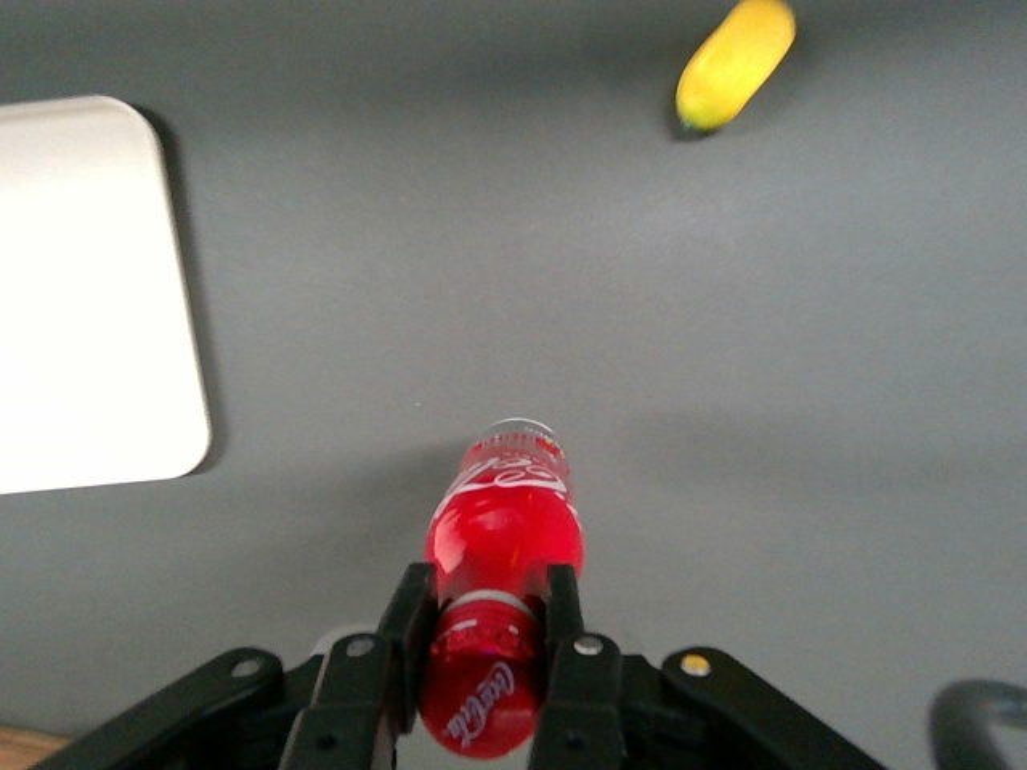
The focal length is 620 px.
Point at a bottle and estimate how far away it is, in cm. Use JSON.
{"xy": [499, 562], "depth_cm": 15.4}
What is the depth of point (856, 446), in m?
0.447
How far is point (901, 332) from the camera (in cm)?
43.5
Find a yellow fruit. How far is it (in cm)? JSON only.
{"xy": [734, 61], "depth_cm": 37.2}
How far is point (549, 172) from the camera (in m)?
0.423
